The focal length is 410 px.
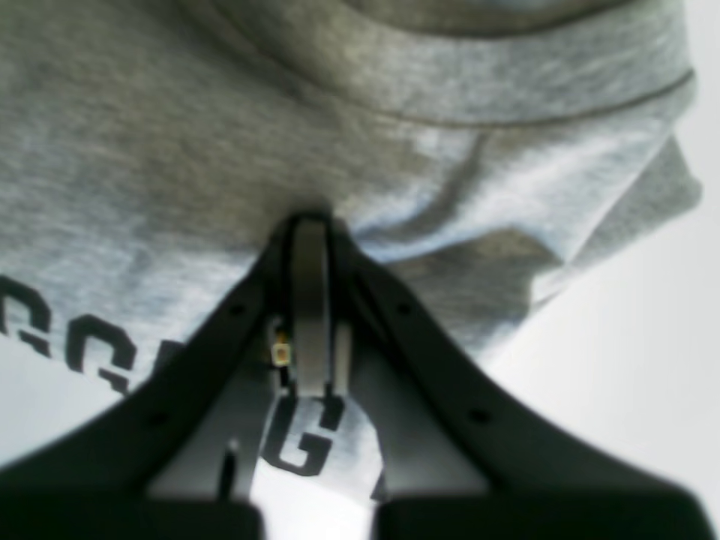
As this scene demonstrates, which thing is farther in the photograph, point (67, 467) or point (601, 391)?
point (601, 391)

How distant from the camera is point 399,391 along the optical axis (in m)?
0.073

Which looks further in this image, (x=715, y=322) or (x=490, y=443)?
(x=715, y=322)

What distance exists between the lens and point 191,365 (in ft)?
0.217

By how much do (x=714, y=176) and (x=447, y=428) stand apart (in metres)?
0.195

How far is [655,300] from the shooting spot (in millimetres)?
190

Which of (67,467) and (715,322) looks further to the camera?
(715,322)

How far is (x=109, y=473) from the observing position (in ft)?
0.151

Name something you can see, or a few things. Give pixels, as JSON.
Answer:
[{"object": "T-shirt", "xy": [141, 142]}]

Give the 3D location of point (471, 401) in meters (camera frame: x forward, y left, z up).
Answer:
(0.063, -0.016, -0.020)

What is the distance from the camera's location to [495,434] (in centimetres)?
5.8

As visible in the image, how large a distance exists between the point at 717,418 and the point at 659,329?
0.195 ft

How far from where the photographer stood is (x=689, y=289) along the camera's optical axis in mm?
193

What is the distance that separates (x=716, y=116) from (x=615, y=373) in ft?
0.373

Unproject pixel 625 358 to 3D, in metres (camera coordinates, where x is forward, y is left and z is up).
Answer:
(0.192, -0.116, -0.039)

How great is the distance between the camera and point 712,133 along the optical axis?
0.181 metres

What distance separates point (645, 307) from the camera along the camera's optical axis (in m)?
0.190

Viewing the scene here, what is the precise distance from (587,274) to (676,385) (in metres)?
0.073
